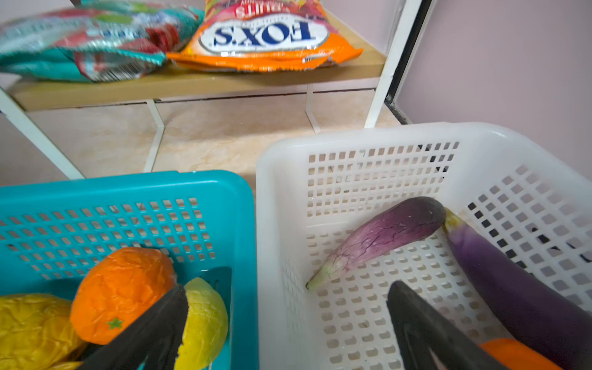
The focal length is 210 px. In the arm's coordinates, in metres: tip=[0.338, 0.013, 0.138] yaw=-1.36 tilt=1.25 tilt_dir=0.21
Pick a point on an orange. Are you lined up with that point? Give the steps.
Orange: pixel (132, 278)
Going straight down, the gripper lands at: (285, 310)
Gap right in the image: about -0.116 m
Gap up in the image: about 0.030 m
Image right, in the arm's axes = (cos(yaw), sin(yaw)) = (cos(-1.36), sin(-1.36)) = (0.209, -0.978)
Image up, in the arm's axes = (-sin(yaw), cos(yaw)) = (0.978, 0.209)
Move = gap right * image right + gap up * image up = -0.116 * (0.209, -0.978) + 0.030 * (0.978, 0.209) = (0.005, 0.120) m
Goal = tip + move = (0.338, 0.013) + (0.005, 0.120) = (0.343, 0.133) m
Length of the move = sqrt(0.005^2 + 0.120^2) = 0.120 m
Lined up (within 0.02 m)? 0.120 >= 0.02, so no
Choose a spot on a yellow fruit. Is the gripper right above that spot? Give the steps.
Yellow fruit: pixel (206, 325)
Going straight down, the gripper lands at: (285, 310)
Gap right in the image: about -0.060 m
Gap up in the image: about 0.006 m (measured in the arm's xy plane; from this camera angle, the point appears below the landing spot)
Image right, in the arm's axes = (cos(yaw), sin(yaw)) = (cos(-1.36), sin(-1.36)) = (0.209, -0.978)
Image up, in the arm's axes = (-sin(yaw), cos(yaw)) = (0.978, 0.209)
Move = gap right * image right + gap up * image up = -0.060 * (0.209, -0.978) + 0.006 * (0.978, 0.209) = (-0.007, 0.060) m
Goal = tip + move = (0.338, 0.013) + (-0.007, 0.060) = (0.331, 0.073) m
Length of the move = sqrt((-0.007)^2 + 0.060^2) = 0.060 m
Lined up (within 0.02 m)? 0.060 >= 0.02, so no
